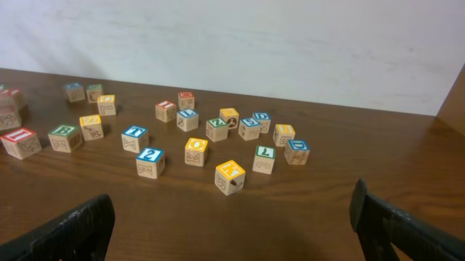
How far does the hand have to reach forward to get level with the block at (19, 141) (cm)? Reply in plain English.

21.6 cm ahead.

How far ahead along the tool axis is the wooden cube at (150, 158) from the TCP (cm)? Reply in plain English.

20.2 cm ahead.

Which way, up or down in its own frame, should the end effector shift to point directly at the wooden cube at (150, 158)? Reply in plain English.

Move the gripper down.

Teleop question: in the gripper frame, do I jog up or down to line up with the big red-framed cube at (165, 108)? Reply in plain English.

You'd move down.

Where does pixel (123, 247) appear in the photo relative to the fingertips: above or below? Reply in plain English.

In the photo, pixel (123, 247) is below the fingertips.

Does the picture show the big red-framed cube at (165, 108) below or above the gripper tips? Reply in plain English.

In the picture, the big red-framed cube at (165, 108) is above the gripper tips.

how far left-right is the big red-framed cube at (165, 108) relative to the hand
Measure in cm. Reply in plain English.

It's 12.6 cm to the left.

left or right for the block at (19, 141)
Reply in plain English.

Should be left.

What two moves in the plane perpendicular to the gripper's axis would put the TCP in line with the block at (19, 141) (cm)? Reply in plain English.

Move 29.5 cm to the left and 7.9 cm down.

